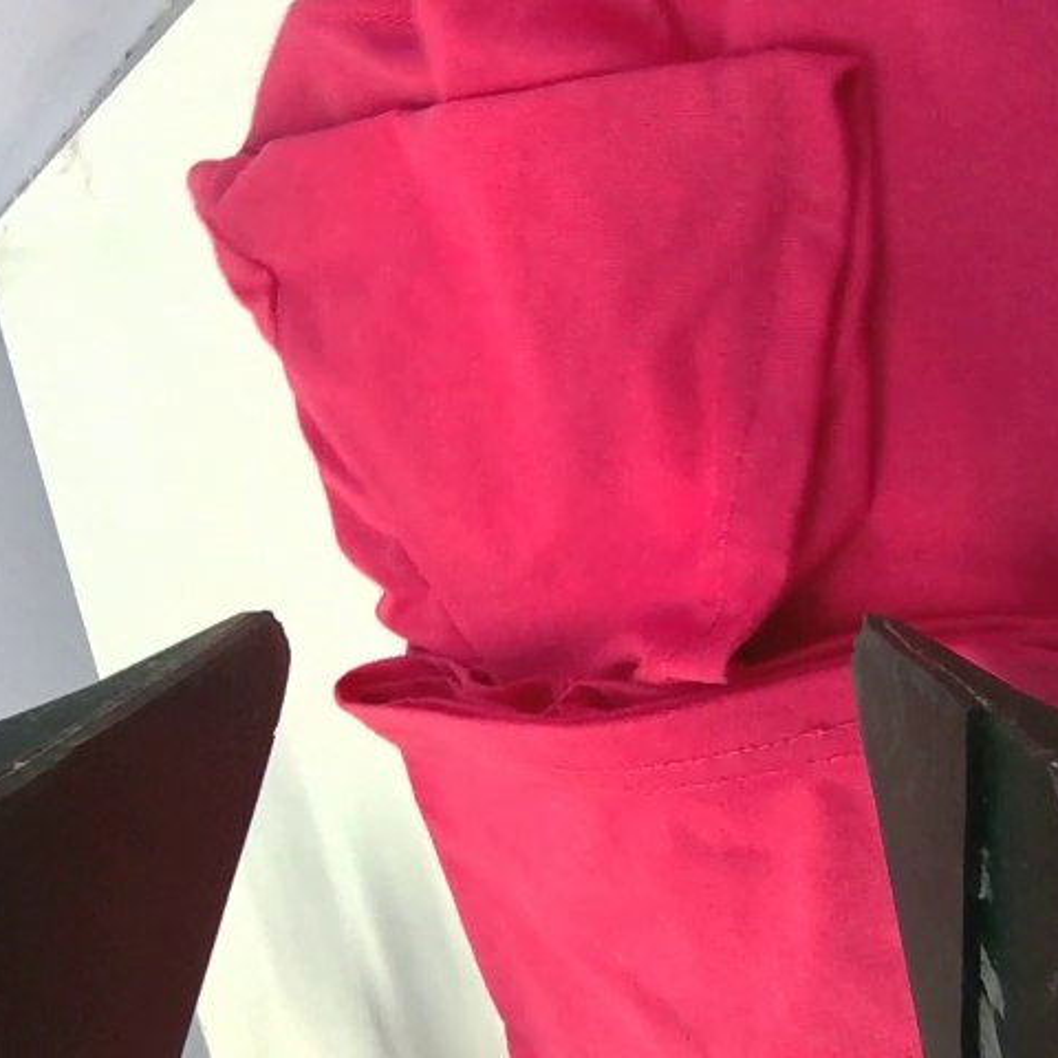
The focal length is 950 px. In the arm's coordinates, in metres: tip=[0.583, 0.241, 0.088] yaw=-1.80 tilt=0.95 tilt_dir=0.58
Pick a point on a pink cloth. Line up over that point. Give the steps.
Pink cloth: at (704, 270)
Going straight down, the gripper lands at: (732, 572)
Gap right in the picture ≈ -0.009 m
Gap up in the picture ≈ 0.055 m
Picture right, in the arm's axes = (cos(yaw), sin(yaw)) = (cos(-1.80), sin(-1.80)) = (-0.227, -0.974)
Picture up, in the arm's axes = (-sin(yaw), cos(yaw)) = (0.974, -0.227)
Move = gap right · picture right + gap up · picture up = -0.009 · (-0.227, -0.974) + 0.055 · (0.974, -0.227) = (0.056, -0.004) m
New position = tip + move = (0.583, 0.241) + (0.056, -0.004) = (0.639, 0.237) m
Length of the move = √(0.056² + (-0.004)²) = 0.056 m
Already lined up (within 0.02 m)? 0.056 ≥ 0.02, so no
